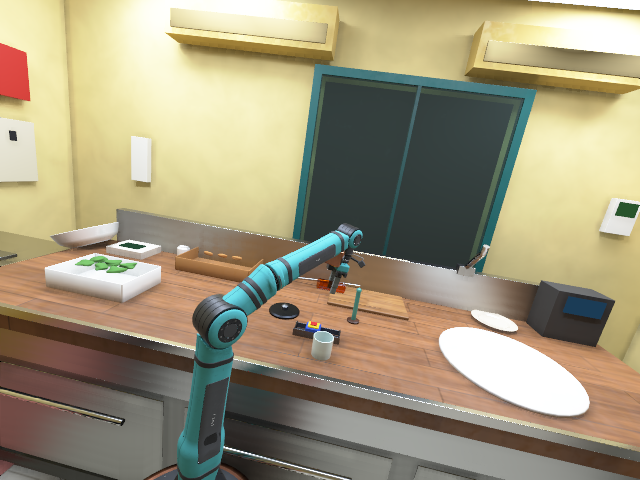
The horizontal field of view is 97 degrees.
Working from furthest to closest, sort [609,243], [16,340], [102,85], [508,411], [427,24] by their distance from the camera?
[102,85], [609,243], [427,24], [16,340], [508,411]

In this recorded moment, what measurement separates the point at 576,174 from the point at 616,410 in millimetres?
1635

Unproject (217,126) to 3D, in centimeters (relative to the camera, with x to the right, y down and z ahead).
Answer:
(-84.9, -94.0, 235.7)

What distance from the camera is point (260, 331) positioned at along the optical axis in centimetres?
131.5

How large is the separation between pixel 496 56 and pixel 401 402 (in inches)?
83.61

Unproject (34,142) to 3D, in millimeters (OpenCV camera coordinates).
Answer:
(-2250, -768, 2243)

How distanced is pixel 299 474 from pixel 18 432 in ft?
4.67

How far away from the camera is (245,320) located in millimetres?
785

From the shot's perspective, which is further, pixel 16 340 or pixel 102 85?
pixel 102 85

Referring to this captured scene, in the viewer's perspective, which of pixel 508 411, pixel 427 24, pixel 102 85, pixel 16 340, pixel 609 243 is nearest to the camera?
pixel 508 411

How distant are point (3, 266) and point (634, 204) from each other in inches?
157.44

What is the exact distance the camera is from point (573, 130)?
202.2cm

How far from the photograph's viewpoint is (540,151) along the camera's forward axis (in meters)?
2.08

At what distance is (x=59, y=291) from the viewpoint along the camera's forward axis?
1.39m

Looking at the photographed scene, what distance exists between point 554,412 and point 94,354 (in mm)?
1866

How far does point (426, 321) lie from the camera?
5.461ft

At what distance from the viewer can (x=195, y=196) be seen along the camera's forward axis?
99.05 inches

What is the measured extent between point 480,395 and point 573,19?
8.028 ft

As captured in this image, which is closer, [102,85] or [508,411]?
[508,411]

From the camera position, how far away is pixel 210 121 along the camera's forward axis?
235.6cm

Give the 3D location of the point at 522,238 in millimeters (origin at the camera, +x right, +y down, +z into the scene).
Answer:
(1582, -12, 2223)

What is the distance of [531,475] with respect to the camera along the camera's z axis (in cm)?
107.3

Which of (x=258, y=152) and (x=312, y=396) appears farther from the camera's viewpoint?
(x=258, y=152)
